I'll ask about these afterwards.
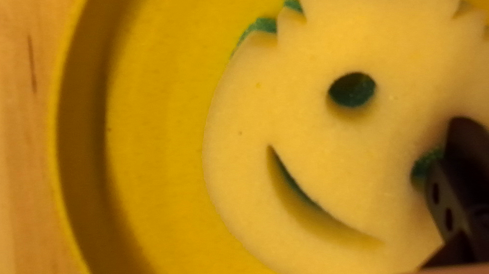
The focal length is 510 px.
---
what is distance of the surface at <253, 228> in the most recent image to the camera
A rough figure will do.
16 cm
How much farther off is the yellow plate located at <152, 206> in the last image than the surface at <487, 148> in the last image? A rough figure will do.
7 cm
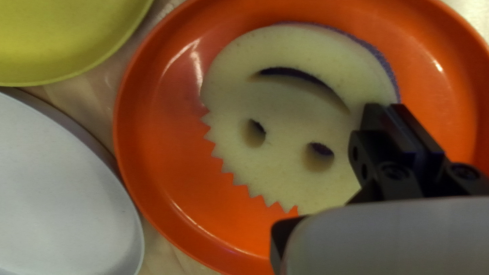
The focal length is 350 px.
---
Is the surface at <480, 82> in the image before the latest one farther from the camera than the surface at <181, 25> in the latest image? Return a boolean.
false
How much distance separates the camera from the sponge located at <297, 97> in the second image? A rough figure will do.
16 cm
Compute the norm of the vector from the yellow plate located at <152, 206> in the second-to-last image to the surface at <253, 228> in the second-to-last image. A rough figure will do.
6 cm
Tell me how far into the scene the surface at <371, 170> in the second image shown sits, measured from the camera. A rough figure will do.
12 cm
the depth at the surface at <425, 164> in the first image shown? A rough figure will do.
15 cm
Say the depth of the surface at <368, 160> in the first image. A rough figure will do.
15 cm
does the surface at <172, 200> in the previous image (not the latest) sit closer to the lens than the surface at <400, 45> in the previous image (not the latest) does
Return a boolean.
false
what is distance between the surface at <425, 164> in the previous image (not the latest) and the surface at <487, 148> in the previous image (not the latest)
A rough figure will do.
3 cm
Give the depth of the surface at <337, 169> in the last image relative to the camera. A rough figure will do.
17 cm
